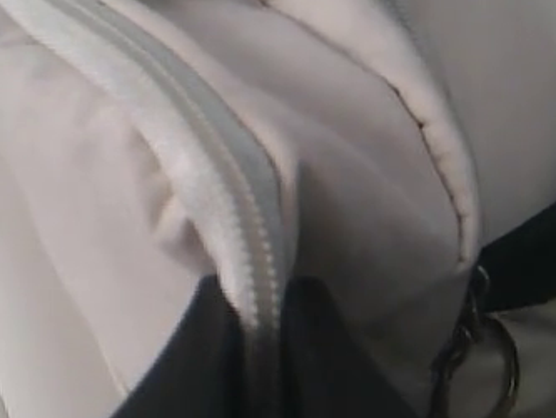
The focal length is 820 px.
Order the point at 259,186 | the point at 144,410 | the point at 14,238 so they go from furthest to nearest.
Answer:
the point at 14,238
the point at 259,186
the point at 144,410

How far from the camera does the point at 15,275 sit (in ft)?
0.717

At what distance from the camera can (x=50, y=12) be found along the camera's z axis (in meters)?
0.130

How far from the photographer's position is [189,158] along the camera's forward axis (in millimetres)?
111

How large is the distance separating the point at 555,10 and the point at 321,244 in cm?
18.4

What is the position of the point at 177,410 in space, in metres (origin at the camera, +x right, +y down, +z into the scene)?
(-0.010, 0.020, 0.084)

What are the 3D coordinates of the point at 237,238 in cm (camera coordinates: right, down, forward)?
(-0.5, 0.4, 10.5)

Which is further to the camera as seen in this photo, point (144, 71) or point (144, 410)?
point (144, 71)

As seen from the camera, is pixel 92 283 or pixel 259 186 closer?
pixel 259 186

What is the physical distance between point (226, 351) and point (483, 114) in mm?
185

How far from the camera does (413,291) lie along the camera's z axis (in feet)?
0.470

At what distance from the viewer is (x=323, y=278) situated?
0.426 ft

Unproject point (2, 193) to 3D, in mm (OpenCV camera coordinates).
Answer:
(-77, -4, 230)

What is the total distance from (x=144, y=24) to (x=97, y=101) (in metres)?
0.014

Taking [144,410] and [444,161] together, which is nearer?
[144,410]

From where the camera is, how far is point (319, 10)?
0.502ft

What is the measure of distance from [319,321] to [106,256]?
0.049 meters

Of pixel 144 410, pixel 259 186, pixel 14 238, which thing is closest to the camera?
pixel 144 410

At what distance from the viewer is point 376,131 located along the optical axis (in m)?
0.136

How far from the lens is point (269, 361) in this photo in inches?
4.11

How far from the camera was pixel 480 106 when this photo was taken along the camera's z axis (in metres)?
0.262

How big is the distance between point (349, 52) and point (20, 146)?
0.201ft

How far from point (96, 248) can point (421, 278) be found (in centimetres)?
5.5
